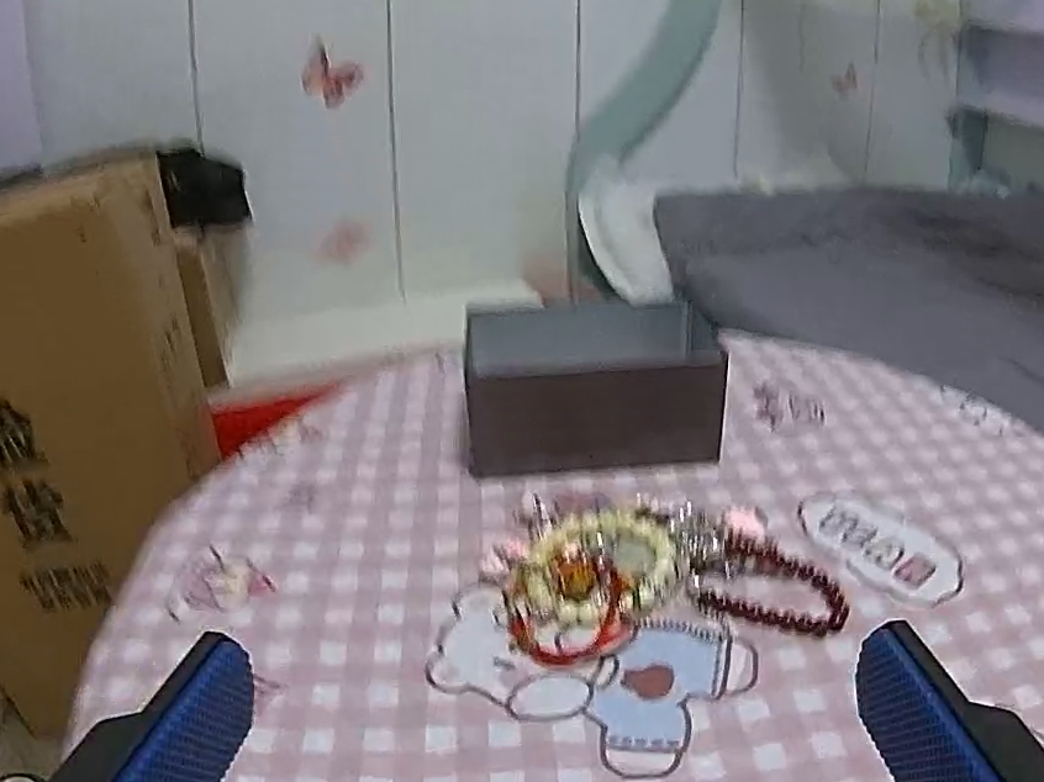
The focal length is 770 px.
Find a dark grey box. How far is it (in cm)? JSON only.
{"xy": [567, 385], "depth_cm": 39.8}
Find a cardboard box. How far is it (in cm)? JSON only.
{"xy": [19, 339], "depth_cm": 73.8}
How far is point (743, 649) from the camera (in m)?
0.303
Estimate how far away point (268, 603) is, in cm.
33.0
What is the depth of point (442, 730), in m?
0.269
